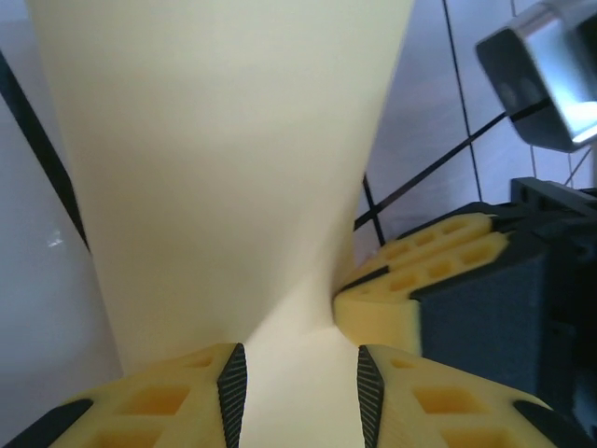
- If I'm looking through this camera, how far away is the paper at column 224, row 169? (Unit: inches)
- 4.3 inches
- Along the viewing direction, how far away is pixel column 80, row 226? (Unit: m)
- 0.086 meters
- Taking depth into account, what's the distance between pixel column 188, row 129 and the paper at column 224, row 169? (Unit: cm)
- 1.5 centimeters
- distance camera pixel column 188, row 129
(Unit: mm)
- 103 millimeters
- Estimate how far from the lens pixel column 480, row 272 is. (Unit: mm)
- 105 millimeters
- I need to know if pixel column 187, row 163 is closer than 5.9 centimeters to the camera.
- No
